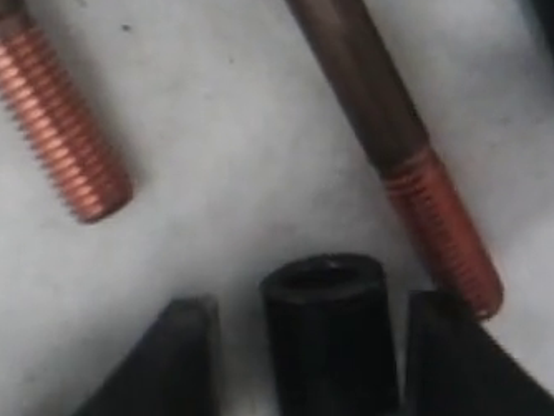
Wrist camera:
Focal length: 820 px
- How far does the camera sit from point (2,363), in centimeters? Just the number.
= 12.1
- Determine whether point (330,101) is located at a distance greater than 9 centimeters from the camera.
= Yes
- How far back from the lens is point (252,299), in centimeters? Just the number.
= 12.6
